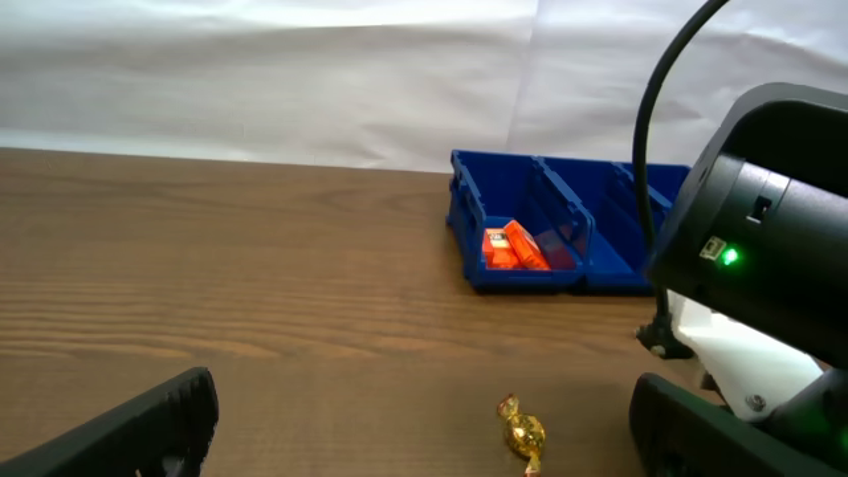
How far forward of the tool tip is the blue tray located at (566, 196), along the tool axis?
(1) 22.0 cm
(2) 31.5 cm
2

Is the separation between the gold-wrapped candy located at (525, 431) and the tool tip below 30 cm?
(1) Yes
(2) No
1

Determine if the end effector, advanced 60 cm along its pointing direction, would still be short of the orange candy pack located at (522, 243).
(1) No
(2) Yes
1

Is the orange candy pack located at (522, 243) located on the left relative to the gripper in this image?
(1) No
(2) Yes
1

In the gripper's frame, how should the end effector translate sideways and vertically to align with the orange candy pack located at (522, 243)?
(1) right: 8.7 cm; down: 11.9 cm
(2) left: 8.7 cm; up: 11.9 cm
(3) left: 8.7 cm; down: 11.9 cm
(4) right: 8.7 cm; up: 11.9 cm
1

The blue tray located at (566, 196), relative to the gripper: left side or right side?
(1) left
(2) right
2

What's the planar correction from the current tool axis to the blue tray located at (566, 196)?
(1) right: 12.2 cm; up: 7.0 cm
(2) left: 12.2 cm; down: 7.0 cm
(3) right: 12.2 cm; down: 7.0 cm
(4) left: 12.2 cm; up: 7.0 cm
3

